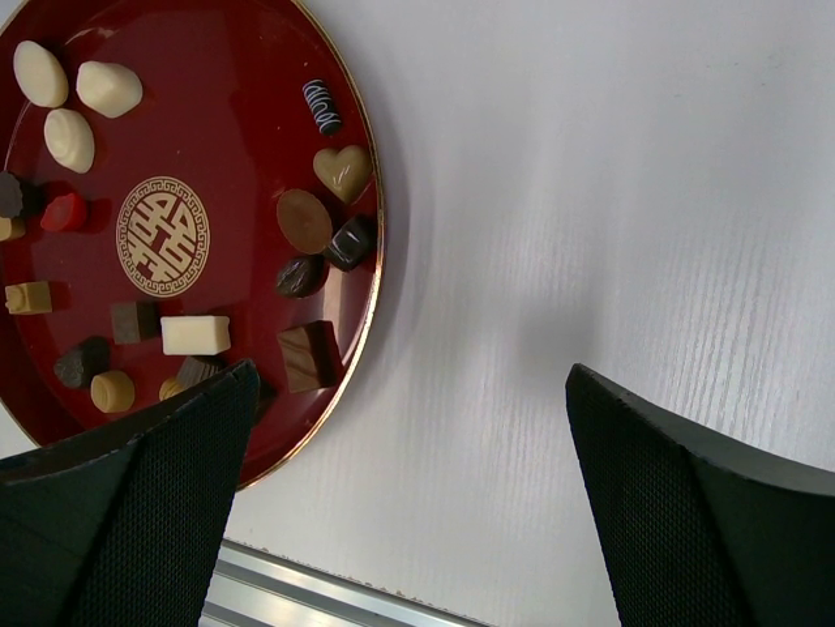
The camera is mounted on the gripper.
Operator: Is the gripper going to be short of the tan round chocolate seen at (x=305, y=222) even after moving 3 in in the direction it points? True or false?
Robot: True
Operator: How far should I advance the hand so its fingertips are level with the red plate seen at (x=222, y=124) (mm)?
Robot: About 176 mm
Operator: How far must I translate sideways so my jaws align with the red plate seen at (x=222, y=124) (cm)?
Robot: Left: 10.7 cm
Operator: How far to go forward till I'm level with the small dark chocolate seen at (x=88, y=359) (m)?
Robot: About 0.093 m
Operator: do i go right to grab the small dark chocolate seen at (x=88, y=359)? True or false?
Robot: False
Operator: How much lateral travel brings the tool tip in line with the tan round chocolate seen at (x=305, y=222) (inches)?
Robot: Left: 2.1 in
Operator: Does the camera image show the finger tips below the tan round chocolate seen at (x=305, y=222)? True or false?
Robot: True
